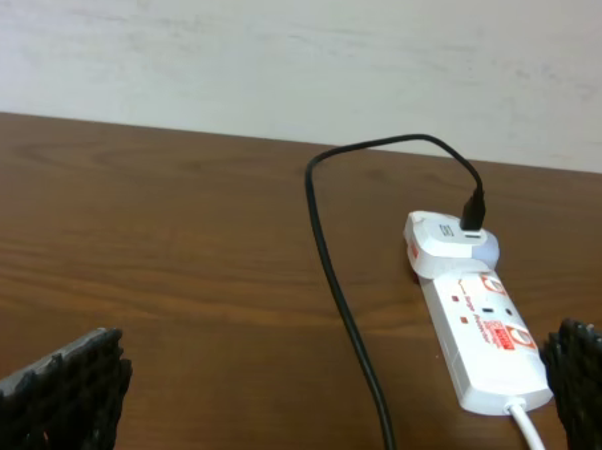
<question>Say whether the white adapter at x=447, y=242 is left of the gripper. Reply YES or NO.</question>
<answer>NO</answer>
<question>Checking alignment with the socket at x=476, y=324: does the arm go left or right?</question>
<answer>right</answer>
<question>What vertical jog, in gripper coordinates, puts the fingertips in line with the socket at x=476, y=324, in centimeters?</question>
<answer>down: 13.6 cm</answer>
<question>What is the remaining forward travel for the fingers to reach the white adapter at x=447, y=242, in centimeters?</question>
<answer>24.1 cm</answer>
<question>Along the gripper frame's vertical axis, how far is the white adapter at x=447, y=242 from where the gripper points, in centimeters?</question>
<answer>down: 10.2 cm</answer>
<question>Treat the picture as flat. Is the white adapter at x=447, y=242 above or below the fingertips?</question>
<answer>above</answer>
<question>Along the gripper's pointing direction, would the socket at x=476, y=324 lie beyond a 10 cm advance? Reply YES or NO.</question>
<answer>YES</answer>
